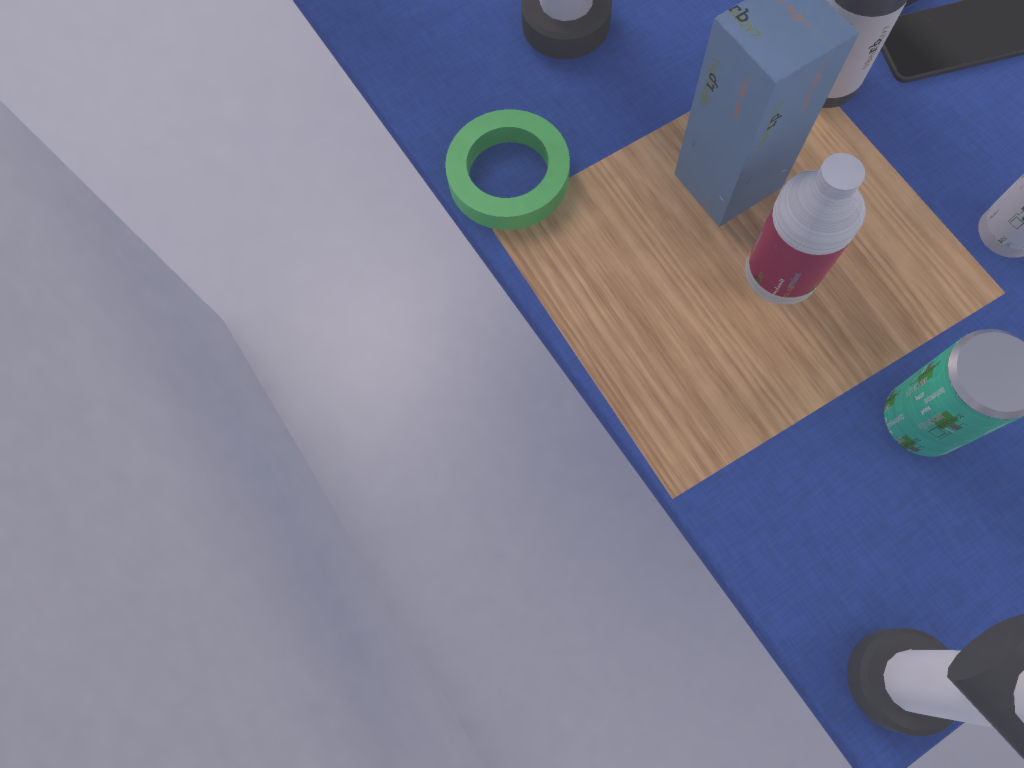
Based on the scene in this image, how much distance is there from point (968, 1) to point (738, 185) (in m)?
0.354

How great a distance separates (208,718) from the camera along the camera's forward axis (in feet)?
1.675

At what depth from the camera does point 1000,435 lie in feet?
2.154

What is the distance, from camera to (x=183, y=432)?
33.83 inches

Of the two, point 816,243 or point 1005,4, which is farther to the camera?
point 1005,4

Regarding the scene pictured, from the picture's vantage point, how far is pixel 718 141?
2.122 feet

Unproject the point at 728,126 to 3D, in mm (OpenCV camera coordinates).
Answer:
(169, -201, 622)

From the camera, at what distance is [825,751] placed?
1352mm

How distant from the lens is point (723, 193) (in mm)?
686

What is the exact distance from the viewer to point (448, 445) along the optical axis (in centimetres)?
155.2

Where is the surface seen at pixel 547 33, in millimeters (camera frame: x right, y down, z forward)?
(34, -337, 766)

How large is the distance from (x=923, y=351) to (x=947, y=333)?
0.028 m

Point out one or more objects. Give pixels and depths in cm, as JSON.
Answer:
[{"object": "box", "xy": [759, 99], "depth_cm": 56.7}, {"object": "bottle", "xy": [807, 230], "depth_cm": 59.4}]

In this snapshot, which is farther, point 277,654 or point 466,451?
point 466,451

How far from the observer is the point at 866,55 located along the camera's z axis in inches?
27.43

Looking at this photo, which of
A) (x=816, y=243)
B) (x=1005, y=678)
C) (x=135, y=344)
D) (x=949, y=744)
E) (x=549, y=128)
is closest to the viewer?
(x=1005, y=678)

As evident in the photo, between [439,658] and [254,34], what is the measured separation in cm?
147.9

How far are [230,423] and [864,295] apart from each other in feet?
2.704
